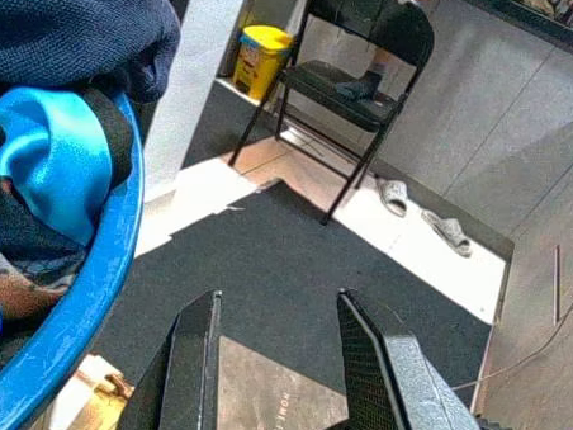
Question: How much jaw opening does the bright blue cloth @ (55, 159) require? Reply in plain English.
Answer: It measures about 46 mm.

